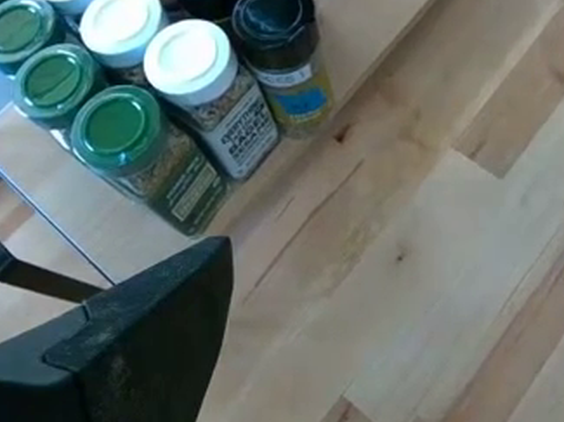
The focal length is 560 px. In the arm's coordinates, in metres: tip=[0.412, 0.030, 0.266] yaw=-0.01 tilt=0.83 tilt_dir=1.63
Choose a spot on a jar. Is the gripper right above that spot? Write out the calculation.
Jar: pixel (129, 143)
Where the gripper would land: (398, 392)
Error right in the image ≈ -0.121 m
Error up in the image ≈ 0.096 m
Image right, in the arm's axes = (cos(yaw), sin(yaw)) = (cos(-0.01), sin(-0.01)) = (1.000, -0.010)
Image up, in the arm's axes = (-sin(yaw), cos(yaw)) = (0.010, 1.000)
Move = error right × image right + error up × image up = -0.121 × (1.000, -0.010) + 0.096 × (0.010, 1.000) = (-0.120, 0.097) m
Goal = tip + move = (0.412, 0.030) + (-0.120, 0.097) = (0.292, 0.127) m
Distance to move = √((-0.120)² + 0.097²) = 0.154 m
Lined up (within 0.02 m)? 0.154 ≥ 0.02, so no
